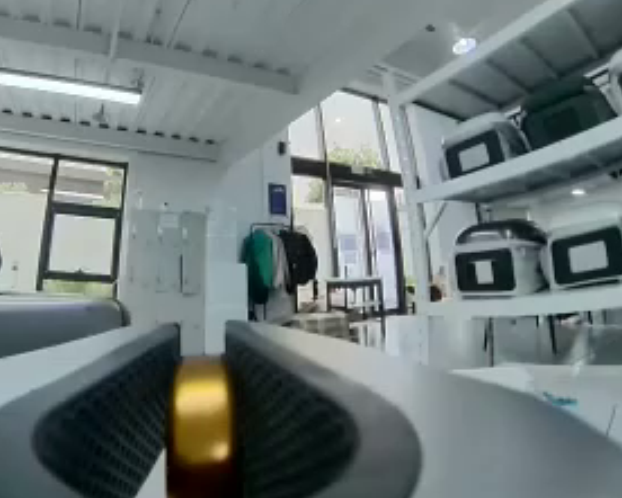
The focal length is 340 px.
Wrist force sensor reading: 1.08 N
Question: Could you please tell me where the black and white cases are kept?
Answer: They are sitting on the white shelves on the right side of the photo.

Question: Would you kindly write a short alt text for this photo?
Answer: A gripper's view of a bright white workspace with clothes on a rack, glass doors and shelves of cases.

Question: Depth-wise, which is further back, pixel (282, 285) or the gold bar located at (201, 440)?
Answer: pixel (282, 285)

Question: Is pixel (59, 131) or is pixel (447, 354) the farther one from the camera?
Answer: pixel (447, 354)

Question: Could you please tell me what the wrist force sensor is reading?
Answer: The wrist force sensor is reading 1.08 N.

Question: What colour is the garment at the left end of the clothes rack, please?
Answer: Green

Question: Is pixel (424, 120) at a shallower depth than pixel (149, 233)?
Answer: nope

